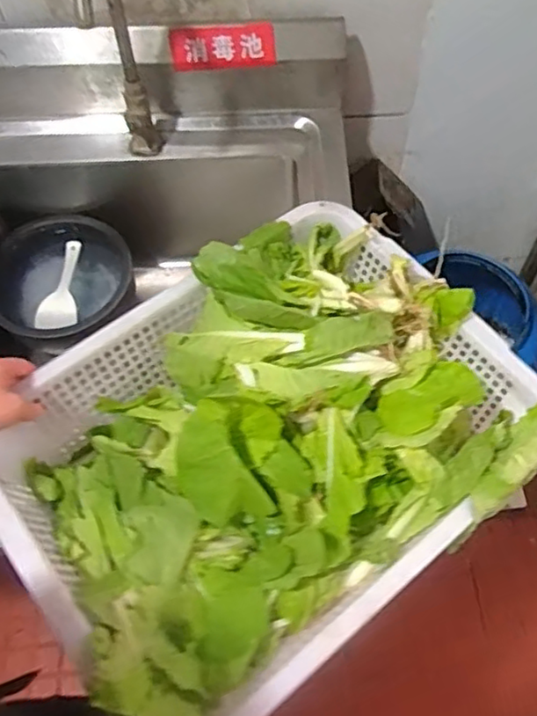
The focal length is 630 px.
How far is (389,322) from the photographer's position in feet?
2.064

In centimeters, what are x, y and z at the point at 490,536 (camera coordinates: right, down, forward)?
(54.4, 43.5, 150.2)

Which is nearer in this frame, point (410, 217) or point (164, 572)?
point (164, 572)

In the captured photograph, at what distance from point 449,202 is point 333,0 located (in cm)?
48.8

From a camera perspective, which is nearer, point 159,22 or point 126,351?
point 126,351

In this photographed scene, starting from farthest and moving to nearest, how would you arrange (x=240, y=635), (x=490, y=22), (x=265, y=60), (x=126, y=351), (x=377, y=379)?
(x=490, y=22) > (x=265, y=60) > (x=126, y=351) > (x=377, y=379) > (x=240, y=635)

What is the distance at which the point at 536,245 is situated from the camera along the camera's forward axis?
1401 mm

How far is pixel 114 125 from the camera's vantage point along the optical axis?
104.6 cm

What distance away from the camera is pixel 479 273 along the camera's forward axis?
3.995ft

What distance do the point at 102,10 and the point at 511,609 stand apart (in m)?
1.430

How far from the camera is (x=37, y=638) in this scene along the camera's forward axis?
1469 mm

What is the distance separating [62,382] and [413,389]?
1.171ft

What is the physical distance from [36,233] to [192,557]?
71.3cm

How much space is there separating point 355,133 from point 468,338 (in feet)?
2.044

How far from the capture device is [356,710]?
1.366m

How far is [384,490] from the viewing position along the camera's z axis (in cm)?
59.7

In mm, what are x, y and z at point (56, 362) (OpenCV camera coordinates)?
(-211, 5, 658)

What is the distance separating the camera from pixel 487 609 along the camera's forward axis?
143.0 centimetres

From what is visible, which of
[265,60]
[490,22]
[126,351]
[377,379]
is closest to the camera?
[377,379]

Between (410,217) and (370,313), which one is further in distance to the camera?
(410,217)

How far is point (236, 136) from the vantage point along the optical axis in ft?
3.371

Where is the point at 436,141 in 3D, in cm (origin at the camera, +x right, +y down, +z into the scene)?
(33.0, -42.4, 121.9)

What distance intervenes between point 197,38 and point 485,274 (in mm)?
672
